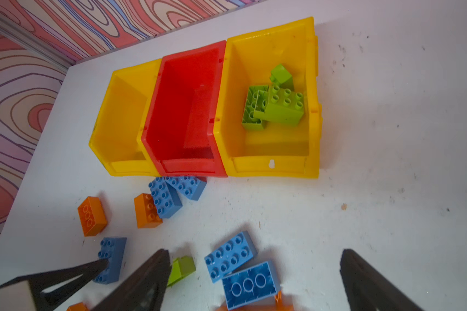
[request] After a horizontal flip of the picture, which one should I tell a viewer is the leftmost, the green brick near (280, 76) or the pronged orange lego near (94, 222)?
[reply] The green brick
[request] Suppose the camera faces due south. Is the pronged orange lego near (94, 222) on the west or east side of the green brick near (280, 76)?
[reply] East
